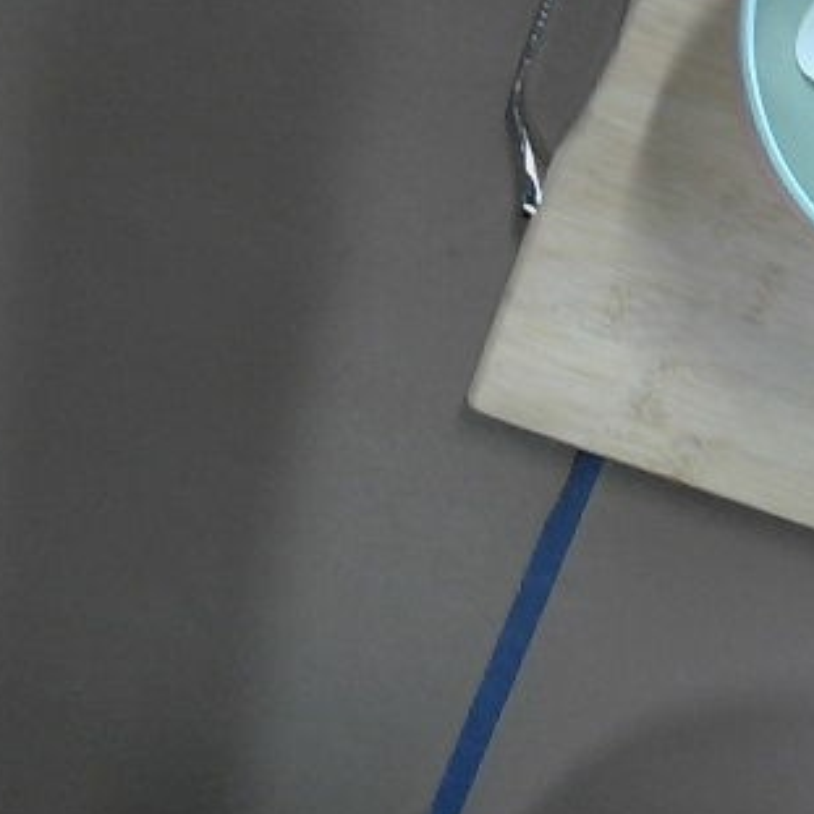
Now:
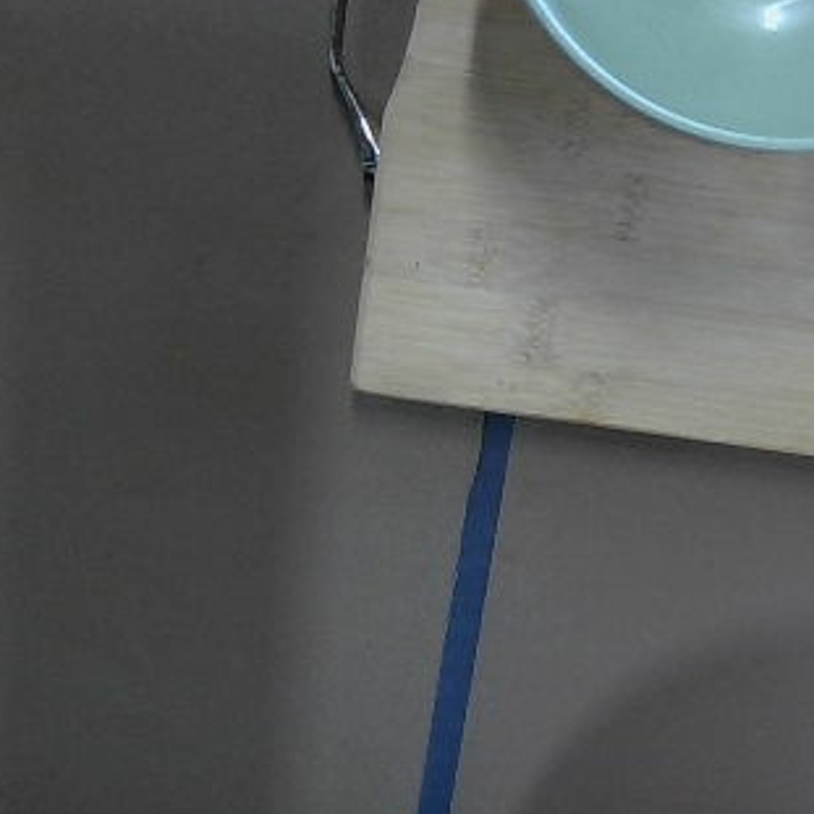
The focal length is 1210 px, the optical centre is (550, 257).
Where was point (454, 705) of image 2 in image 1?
[496, 705]
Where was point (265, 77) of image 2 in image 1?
[447, 99]
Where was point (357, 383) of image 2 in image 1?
[473, 402]
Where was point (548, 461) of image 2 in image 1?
[627, 505]
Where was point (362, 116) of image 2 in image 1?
[529, 157]
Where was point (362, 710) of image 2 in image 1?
[412, 694]
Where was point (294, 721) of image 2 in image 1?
[347, 692]
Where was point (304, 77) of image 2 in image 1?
[484, 107]
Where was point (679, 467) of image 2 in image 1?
[749, 534]
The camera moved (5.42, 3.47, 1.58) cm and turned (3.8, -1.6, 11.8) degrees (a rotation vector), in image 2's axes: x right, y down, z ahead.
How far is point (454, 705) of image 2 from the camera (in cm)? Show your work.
Same point in image 1: (496, 705)
Lens distortion: small
With the camera's turn undone = (496, 705) rotated by (-3.8, 1.6, -11.8) degrees = (632, 796)
Shift in x = 632 - 454 = 178 px
Pixels from centre = 632 - 550 = 82 px
Depth = (focal length * move right - pixels from centre * move ahead) / shift = (1210 * 5.42 - 82 * 1.58) / 178 = (6558.2 - 129.56) / 178 = 6428.64 / 178 = 36.1 cm
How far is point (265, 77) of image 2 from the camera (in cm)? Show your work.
Same point in image 1: (447, 99)
Lens distortion: small
With the camera's turn undone = (447, 99) rotated by (-3.8, 1.6, -11.8) degrees = (460, 200)
Shift in x = 460 - 265 = 195 px
Pixels from centre = 460 - 550 = -90 px
Depth = (focal length * move right - pixels from centre * move ahead) / shift = (1210 * 5.42 - (-90) * 1.58) / 195 = (6558.2 - (-142.2)) / 195 = 6700.4 / 195 = 34.4 cm
